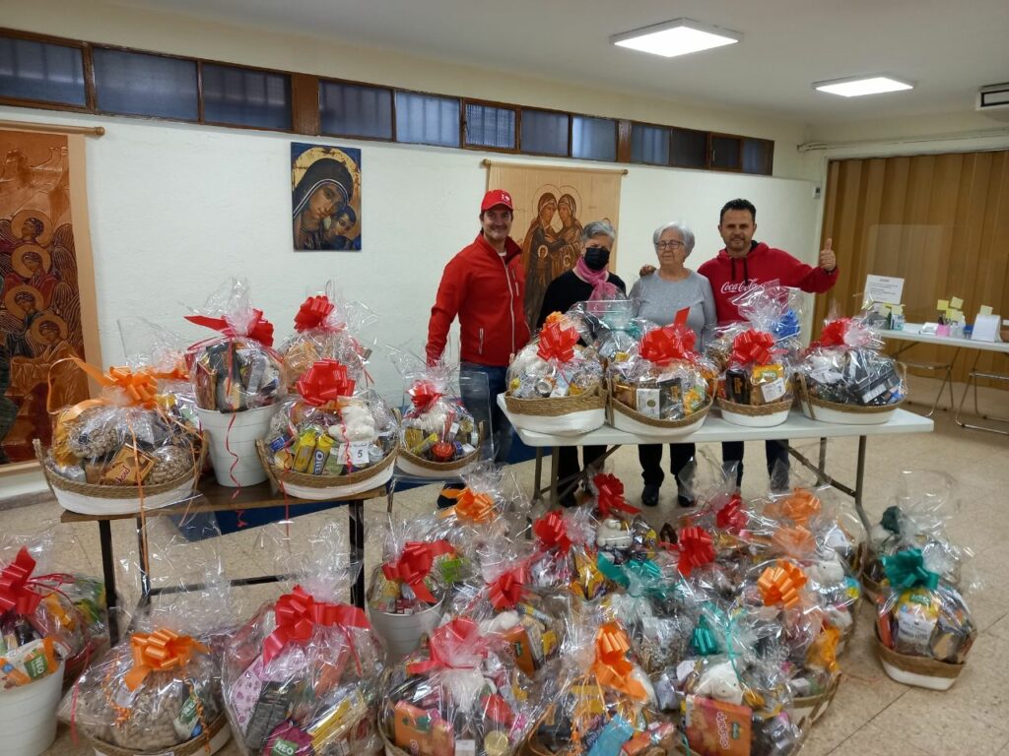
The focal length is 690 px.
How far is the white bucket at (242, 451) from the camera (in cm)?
179.9
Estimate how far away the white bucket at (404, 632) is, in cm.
198.0
